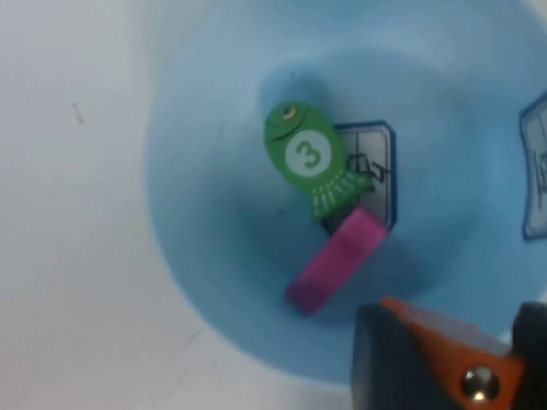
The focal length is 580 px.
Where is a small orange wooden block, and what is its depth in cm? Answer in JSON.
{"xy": [456, 356], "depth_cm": 10.5}
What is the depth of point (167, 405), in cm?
23.0
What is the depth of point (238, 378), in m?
0.222
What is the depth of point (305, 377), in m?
0.169
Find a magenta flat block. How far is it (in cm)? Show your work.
Location: (335, 260)
Edge pixels: (296, 307), (375, 217)
Size in the image = sqrt((375 - 296)^2 + (307 - 217)^2) = 120 px
True size: about 4.0 cm
Depth = focal length * true size / size in the image = 580 * 4.0 / 120 = 19.3 cm
